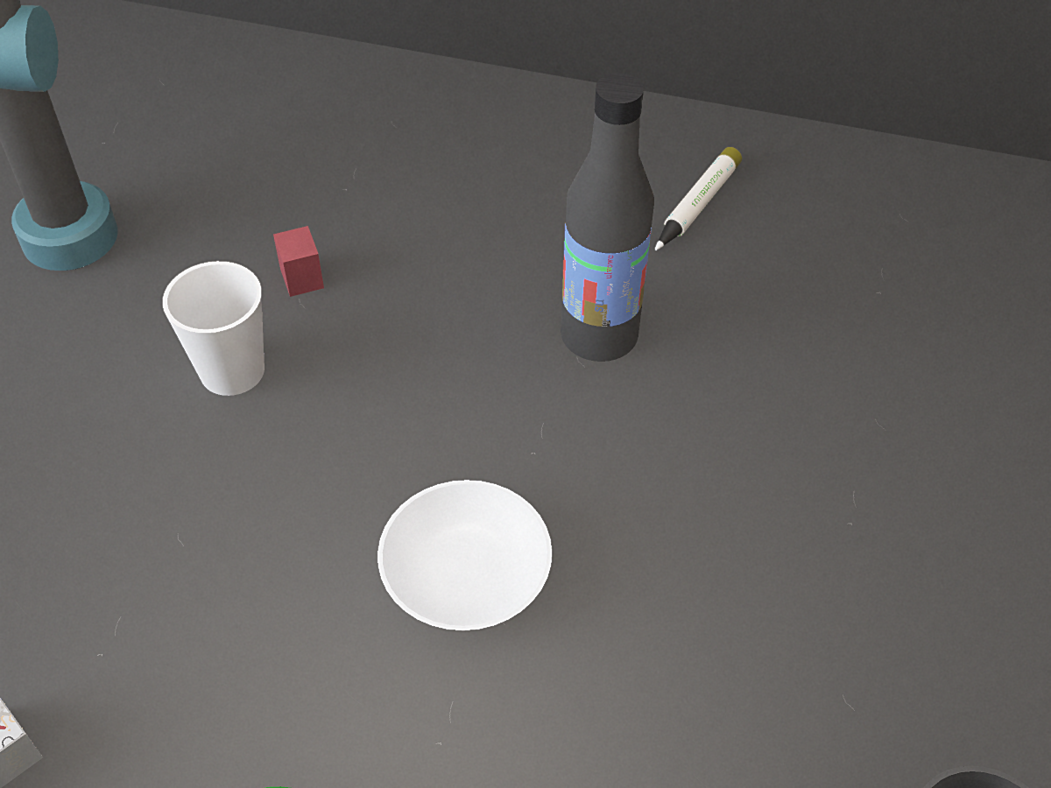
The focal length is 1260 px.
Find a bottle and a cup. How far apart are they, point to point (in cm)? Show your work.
Bottle: at (608, 229), depth: about 84.2 cm
Cup: at (214, 306), depth: about 92.1 cm
Offset in the image plane: about 28.7 cm
Depth offset = 92.1 - 84.2 = 7.9 cm
Distance = sqrt(offset in the image plane^2 + depth offset^2) = sqrt(28.7^2 + 7.9^2) = 29.8 cm
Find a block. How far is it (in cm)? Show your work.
Pixel: (299, 261)
Opposite edges: (291, 230), (307, 291)
Apparent size = sqrt((307 - 291)^2 + (291 - 230)^2) = 63 px
Actual size: about 4.9 cm
Depth = focal length * actual size / apparent size = 1260 * 4.9 / 63 = 98.0 cm
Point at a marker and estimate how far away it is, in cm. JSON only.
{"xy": [700, 195], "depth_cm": 103.9}
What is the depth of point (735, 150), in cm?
107.4
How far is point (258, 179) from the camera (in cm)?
107.3
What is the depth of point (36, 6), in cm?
86.7
